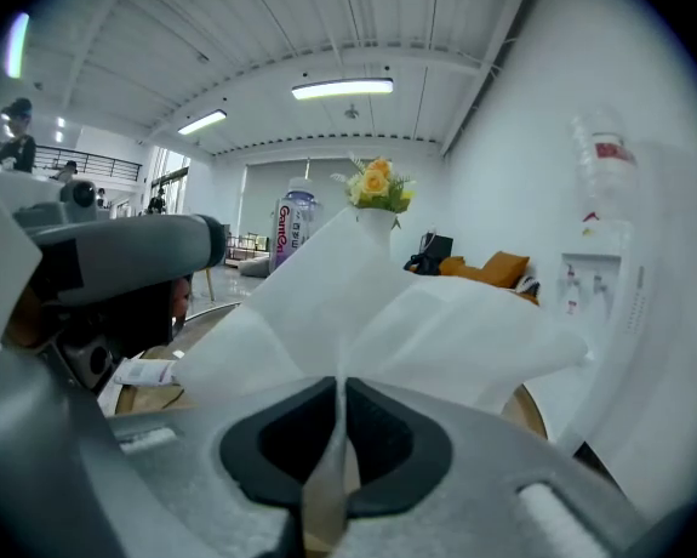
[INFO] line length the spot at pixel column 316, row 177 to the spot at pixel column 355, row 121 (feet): 4.6
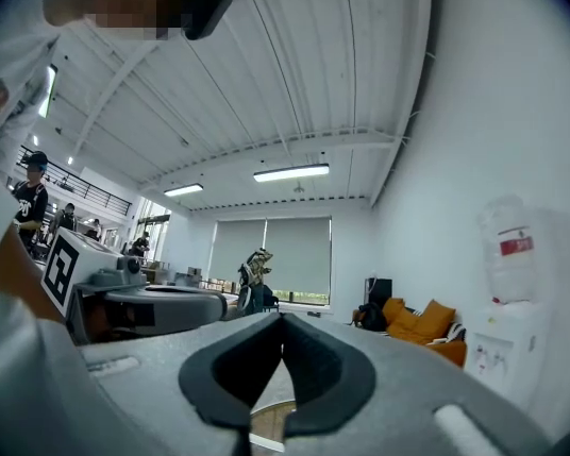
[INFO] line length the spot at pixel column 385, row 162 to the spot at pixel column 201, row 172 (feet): 10.8
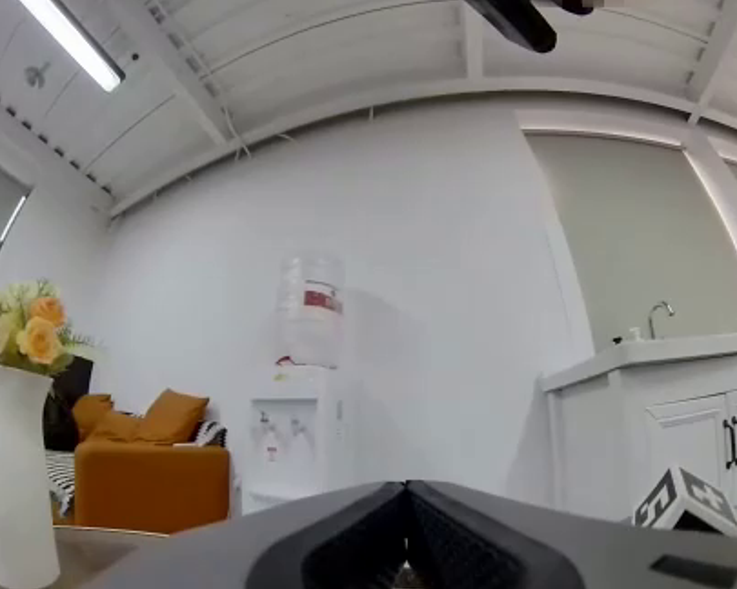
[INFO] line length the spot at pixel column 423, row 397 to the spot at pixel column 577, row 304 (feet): 2.5
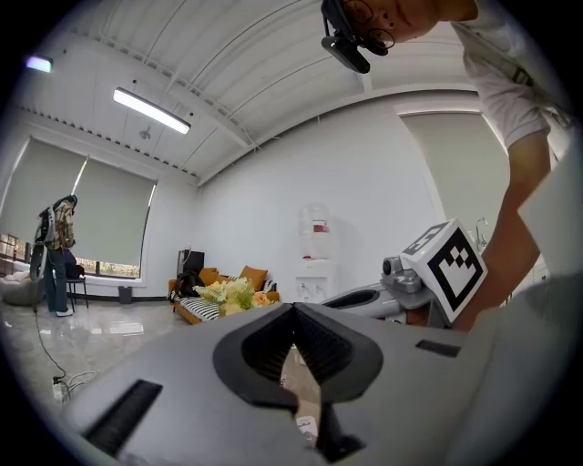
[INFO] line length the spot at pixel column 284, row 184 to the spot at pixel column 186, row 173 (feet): 9.5
